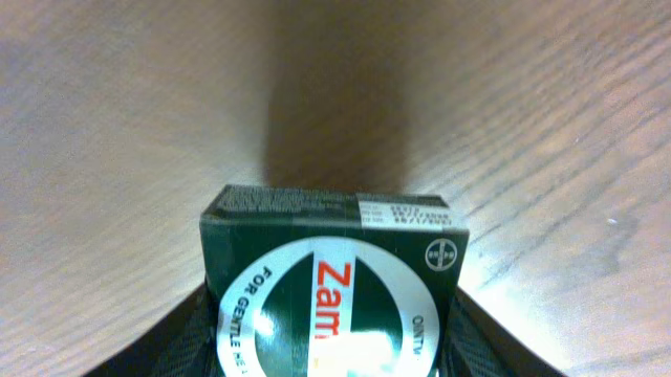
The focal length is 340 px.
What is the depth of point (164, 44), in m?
0.114
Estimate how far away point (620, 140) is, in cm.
11.5
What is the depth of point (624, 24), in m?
0.104
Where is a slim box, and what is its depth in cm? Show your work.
Location: (333, 263)
Endpoints: (207, 281), (456, 281)
Apparent size = 456 − 207 = 249 px
Real size ≈ 5.6 cm
Depth = focal length × real size / apparent size = 340 × 5.6 / 249 = 7.6 cm
